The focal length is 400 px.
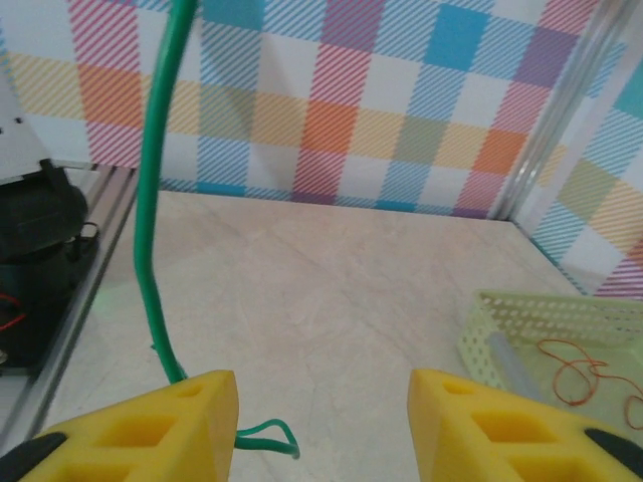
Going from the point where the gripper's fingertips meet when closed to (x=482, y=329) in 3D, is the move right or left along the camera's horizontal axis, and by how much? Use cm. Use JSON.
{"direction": "right", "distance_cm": 17.6}

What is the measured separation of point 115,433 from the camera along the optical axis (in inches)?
2.66

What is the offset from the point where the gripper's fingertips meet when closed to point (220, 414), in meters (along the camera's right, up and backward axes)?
(-0.021, 0.000, 0.013)

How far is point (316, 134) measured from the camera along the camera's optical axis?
0.69 meters

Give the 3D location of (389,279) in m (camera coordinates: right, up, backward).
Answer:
(0.103, -0.053, -0.563)

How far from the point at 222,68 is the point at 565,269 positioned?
67.3cm

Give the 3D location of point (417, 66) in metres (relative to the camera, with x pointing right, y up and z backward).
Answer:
(0.165, 0.288, -0.642)

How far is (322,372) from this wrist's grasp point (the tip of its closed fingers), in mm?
334

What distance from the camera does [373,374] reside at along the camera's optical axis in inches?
16.61

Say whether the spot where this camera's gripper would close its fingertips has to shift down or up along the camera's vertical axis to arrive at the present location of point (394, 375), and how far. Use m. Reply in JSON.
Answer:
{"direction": "down", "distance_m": 0.109}

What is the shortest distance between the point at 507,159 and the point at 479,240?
0.20 metres

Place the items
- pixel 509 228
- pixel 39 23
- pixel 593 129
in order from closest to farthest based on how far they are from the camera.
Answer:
pixel 39 23 → pixel 593 129 → pixel 509 228

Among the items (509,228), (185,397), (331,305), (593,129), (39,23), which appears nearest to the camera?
(185,397)

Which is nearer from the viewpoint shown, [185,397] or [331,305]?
[185,397]

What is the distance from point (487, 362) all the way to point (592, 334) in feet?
0.66

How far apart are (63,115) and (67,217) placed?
1.147 ft

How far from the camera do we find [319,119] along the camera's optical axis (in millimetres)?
671

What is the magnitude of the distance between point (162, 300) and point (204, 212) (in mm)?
196

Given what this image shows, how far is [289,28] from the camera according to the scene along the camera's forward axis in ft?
1.90

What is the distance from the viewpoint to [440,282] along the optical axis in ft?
1.90

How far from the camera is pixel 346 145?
2.322 ft

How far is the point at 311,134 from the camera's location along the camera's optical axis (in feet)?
2.24

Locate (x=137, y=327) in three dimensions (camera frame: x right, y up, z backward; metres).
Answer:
(-0.187, -0.089, -0.408)

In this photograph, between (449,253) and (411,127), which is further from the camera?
(411,127)

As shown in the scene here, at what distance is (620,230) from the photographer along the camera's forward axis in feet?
2.00

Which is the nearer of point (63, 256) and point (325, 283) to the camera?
point (63, 256)

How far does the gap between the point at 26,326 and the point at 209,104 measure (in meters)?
0.41
